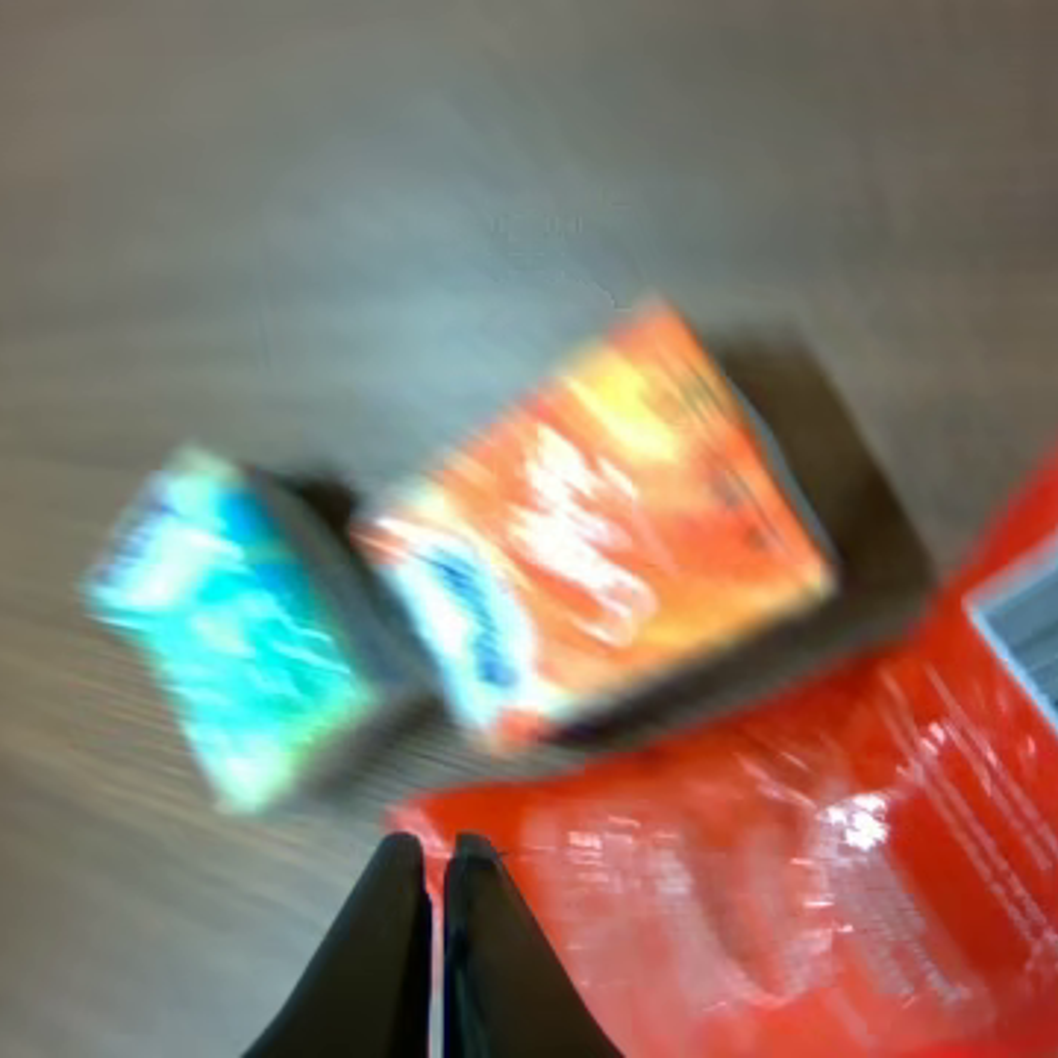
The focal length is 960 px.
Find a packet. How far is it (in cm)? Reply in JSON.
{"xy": [603, 542], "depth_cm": 16.0}
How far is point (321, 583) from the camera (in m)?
0.202
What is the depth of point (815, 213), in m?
0.168
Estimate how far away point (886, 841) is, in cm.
13.0
